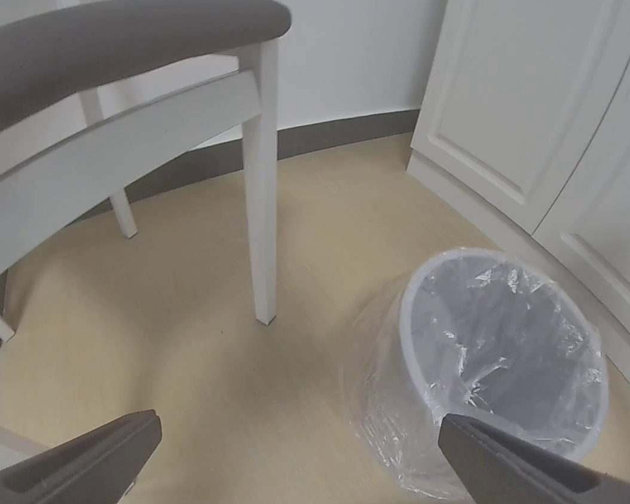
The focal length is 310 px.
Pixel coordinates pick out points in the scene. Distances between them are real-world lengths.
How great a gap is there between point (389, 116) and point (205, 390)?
98.6 cm

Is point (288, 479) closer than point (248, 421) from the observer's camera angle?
Yes

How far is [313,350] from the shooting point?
1.573ft

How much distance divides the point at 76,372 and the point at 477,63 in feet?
3.181

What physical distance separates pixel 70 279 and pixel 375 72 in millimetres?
960

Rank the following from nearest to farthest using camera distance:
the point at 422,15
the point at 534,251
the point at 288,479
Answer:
the point at 288,479 → the point at 534,251 → the point at 422,15

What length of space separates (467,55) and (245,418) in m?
0.822

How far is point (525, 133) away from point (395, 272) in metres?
0.400

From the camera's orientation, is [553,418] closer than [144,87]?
Yes

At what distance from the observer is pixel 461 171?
71.9cm

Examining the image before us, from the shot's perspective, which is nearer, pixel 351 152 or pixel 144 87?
pixel 144 87

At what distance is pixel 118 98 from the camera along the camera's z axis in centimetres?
52.5

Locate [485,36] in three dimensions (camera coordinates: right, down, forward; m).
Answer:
(0.362, -0.452, 0.527)

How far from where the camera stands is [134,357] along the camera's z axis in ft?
1.402

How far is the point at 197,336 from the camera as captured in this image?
18.47 inches

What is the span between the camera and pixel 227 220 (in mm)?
671

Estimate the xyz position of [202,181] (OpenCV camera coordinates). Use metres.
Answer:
(-0.294, -0.188, 0.772)

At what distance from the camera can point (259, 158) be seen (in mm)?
290

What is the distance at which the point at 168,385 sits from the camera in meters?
0.407

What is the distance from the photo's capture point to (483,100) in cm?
59.9

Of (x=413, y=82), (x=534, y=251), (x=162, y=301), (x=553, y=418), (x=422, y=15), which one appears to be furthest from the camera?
(x=413, y=82)

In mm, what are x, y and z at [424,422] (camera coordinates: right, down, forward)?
(80, 122, 198)

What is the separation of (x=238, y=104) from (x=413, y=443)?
0.296m
